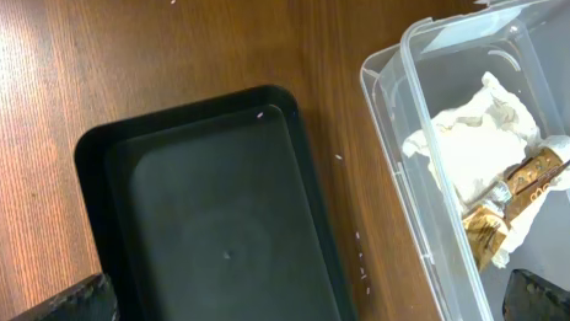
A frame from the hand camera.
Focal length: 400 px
Tell me the distance between the spot at (359, 186) and the spot at (69, 193). (Unit: mm)
Answer: The segment joining the spot at (359, 186) and the spot at (69, 193) has a length of 264 millimetres.
Is it more than 700 millimetres from the camera to the spot at (285, 20)?
Answer: no
What distance is the flat black tray at pixel (227, 262) from the camera at, in mm?
Answer: From the look of it, the flat black tray at pixel (227, 262) is 371 millimetres from the camera.
Where in the image can you see any wrappers?
Answer: (498, 164)
